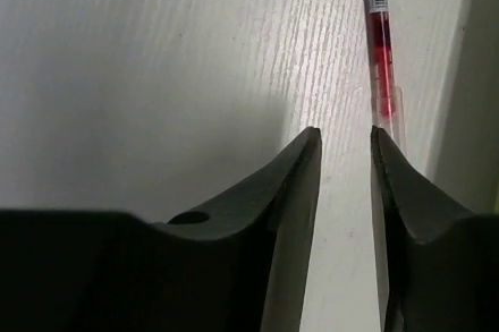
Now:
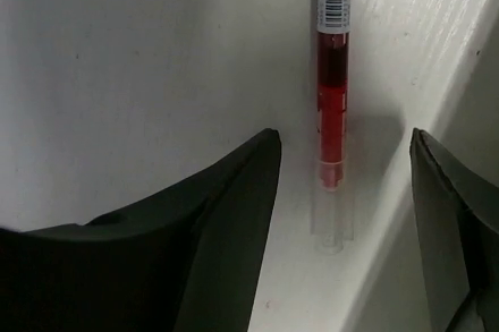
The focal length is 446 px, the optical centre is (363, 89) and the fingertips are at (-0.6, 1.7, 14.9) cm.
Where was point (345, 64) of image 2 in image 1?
[388, 31]
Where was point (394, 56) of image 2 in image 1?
[414, 31]
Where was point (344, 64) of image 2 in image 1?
[388, 31]
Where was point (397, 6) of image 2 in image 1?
[412, 0]
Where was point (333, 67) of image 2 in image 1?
[383, 32]
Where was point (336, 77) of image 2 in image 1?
[384, 40]
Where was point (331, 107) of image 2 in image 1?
[383, 60]
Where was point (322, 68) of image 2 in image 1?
[376, 35]
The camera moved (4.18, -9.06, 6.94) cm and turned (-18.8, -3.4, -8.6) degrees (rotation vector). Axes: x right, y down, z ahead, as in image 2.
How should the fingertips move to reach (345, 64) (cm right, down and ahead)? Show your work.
Match in image 1: (388, 31)
Lens distortion: small
Corrected for the turn = (388, 31) rotated by (18.8, 3.4, 8.6) degrees = (440, -124)
Parallax in y = -124 - 64 = -188 px
Pixels from centre = -124 - 89 = -213 px
Depth = (focal length × move down - pixels from centre × move ahead) / parallax = (446 × (-9.06) - (-213) × 6.94) / (-188) = (-4040.76 - (-1478.22)) / (-188) = -2562.54 / (-188) = 13.6 cm
Right of the camera = (x - centre x) × depth / focal length = (345 - 363) × 13.6 / 446 = -0.5 cm
Down from the camera = (y - centre y) × depth / focal length = (64 - 89) × 13.6 / 446 = -0.8 cm
From the fingertips = (right, down, depth) - fingertips = (-0.5, -0.8, 13.6) - (-0.6, 1.7, 14.9) = (0.1, -2.5, -1.3) cm
Is that point where the fingertips would close? no
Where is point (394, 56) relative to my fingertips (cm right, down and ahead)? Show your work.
Match in image 1: (414, 31)
Lens distortion: small
Corrected for the turn = (414, 31) rotated by (18.8, 3.4, 8.6) degrees = (469, -120)
Parallax in y = -120 - 56 = -176 px
Pixels from centre = -120 - 89 = -209 px
Depth = (focal length × move down - pixels from centre × move ahead) / parallax = (446 × (-9.06) - (-209) × 6.94) / (-176) = (-4040.76 - (-1450.46)) / (-176) = -2590.3 / (-176) = 14.7 cm
Right of the camera = (x - centre x) × depth / focal length = (394 - 363) × 14.7 / 446 = 1.0 cm
Down from the camera = (y - centre y) × depth / focal length = (56 - 89) × 14.7 / 446 = -1.1 cm
From the fingertips = (right, down, depth) - fingertips = (1.0, -1.1, 14.7) - (-0.6, 1.7, 14.9) = (1.6, -2.8, -0.2) cm
Is that point where the fingertips would close? no
